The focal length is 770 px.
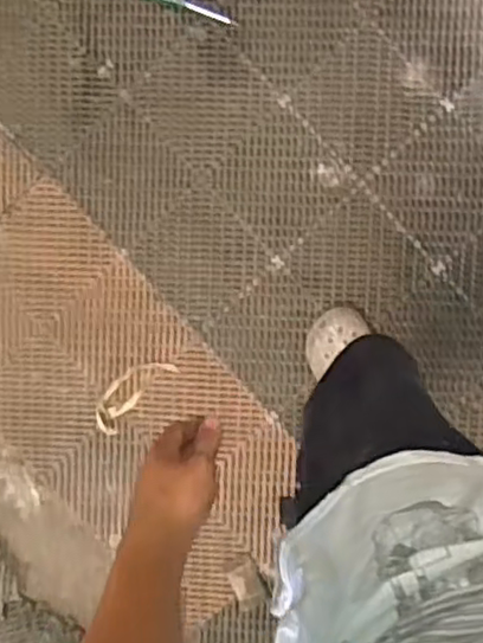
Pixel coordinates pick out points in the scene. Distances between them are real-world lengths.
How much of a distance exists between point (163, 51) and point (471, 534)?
107.4 centimetres

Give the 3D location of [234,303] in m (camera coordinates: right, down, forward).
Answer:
(-0.011, -0.033, 1.378)

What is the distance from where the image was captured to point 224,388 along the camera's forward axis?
1397mm

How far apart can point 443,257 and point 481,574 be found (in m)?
0.997

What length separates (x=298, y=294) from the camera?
137.0cm

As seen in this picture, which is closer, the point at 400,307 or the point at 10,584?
the point at 400,307

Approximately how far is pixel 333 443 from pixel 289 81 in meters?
0.800

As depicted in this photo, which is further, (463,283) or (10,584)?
(10,584)

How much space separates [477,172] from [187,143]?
0.507 meters

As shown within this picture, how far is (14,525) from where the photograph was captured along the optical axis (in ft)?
4.883

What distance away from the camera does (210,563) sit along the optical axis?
1.454 metres

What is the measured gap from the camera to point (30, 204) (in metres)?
1.392

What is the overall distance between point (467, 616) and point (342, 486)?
24.6 centimetres

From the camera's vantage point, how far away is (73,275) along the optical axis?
1.402 meters

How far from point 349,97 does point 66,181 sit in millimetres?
525

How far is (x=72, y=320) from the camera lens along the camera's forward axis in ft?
4.629

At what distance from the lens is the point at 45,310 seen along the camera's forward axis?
4.628ft

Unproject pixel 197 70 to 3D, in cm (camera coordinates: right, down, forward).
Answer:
(-7.7, -43.9, 132.5)

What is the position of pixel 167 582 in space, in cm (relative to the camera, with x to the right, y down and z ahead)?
(-4.9, 17.5, 53.3)

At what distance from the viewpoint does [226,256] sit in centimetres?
136.6

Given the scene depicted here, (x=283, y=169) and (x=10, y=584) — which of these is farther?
(x=10, y=584)
